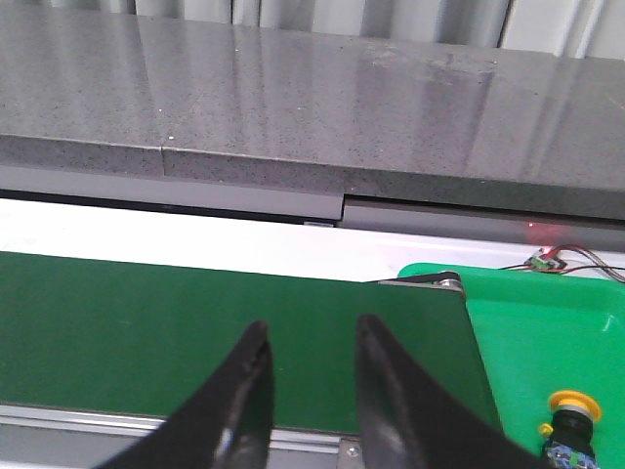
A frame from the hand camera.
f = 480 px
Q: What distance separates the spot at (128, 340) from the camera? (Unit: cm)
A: 36.3 cm
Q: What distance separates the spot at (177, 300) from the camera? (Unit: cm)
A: 40.0 cm
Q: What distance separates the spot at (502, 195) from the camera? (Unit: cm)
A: 56.7 cm
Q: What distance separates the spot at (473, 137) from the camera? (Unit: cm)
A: 65.1 cm
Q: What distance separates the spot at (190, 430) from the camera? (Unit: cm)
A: 6.9 cm
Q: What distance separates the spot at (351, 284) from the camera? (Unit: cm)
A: 42.8 cm
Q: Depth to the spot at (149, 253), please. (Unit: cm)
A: 54.8 cm
